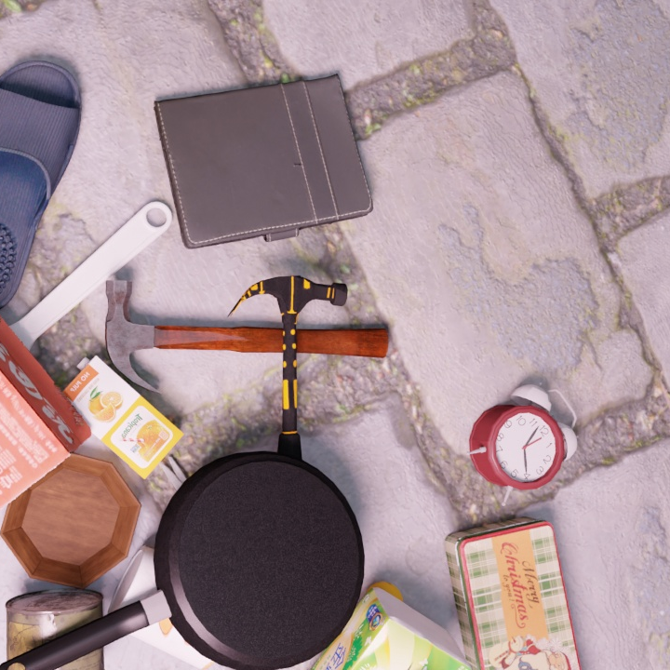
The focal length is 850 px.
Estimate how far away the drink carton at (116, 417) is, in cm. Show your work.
Edge pixels: (74, 377), (164, 458)
True span across the view ≈ 12.0 cm
Span in pixels = √((164 − 74)² + (458 − 377)²) = 121 px
Depth = focal length × true span / span in pixels = 850 × 12.0 / 121 = 84.3 cm
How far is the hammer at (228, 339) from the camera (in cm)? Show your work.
Edge pixels: (107, 305), (385, 357)
True span across the view ≈ 29.4 cm
Span in pixels = √((385 − 107)² + (357 − 305)²) = 283 px
Depth = focal length × true span / span in pixels = 850 × 29.4 / 283 = 88.3 cm
